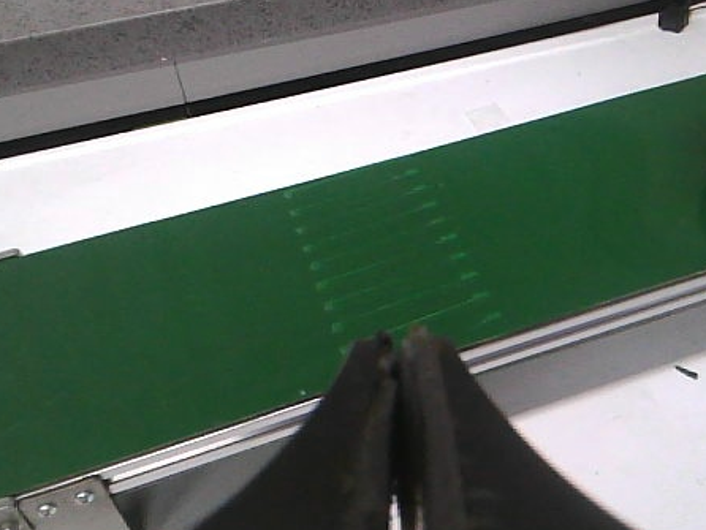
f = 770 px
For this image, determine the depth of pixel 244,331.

Somewhere near 38.8 cm.

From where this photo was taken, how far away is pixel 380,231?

Its depth is about 42.4 cm.

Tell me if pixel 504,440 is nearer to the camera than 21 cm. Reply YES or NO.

YES

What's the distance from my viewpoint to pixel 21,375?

Close to 38.5 cm.

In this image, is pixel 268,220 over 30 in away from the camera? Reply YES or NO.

NO

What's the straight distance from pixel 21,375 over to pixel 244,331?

Close to 10.5 cm.

